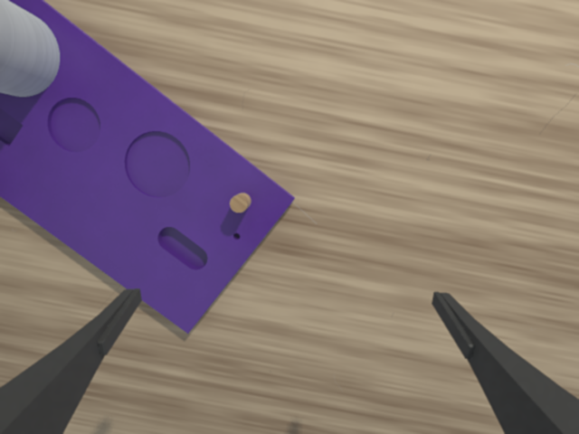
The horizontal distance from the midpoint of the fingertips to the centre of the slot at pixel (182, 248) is 0.066 m.
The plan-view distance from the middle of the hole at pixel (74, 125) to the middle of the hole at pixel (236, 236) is 0.115 m.
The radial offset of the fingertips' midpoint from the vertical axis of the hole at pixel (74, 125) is 0.144 m.
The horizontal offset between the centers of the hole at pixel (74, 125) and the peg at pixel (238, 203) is 0.108 m.
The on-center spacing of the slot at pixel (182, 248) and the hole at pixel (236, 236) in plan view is 0.034 m.
